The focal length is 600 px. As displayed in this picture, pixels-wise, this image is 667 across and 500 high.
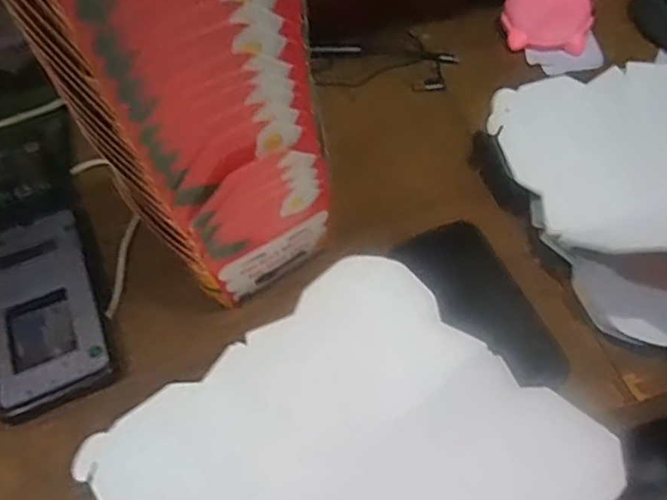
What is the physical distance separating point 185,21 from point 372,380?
267 mm

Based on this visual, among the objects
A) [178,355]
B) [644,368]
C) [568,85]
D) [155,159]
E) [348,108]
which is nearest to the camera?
[155,159]

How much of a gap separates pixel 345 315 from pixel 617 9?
475 millimetres

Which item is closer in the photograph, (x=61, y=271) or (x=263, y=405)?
(x=263, y=405)

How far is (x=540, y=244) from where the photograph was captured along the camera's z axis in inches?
18.66

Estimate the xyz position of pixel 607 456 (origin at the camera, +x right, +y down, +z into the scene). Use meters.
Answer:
(0.155, 0.117, 0.330)

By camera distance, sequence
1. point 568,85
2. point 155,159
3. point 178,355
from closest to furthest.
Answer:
point 155,159, point 178,355, point 568,85

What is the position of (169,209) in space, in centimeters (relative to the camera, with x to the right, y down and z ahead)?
(-9.4, -2.4, 36.3)

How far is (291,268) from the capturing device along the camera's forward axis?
0.48 metres

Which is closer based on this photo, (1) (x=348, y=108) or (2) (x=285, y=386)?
(2) (x=285, y=386)

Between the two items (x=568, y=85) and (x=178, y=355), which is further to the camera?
(x=568, y=85)

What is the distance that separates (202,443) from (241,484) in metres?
0.04

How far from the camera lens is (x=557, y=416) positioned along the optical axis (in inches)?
14.24

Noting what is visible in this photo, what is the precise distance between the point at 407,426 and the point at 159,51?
0.921ft

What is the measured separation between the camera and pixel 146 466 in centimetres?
40.4

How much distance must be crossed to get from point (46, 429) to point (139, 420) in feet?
0.20

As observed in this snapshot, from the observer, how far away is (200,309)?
468 millimetres

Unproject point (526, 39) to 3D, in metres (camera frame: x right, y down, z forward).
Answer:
(0.204, -0.222, 0.613)

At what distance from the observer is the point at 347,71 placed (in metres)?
0.63

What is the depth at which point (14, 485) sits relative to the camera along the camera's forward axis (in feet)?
1.35

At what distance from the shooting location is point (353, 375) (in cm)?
43.4

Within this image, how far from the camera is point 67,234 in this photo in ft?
1.66

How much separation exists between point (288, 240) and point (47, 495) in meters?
0.22
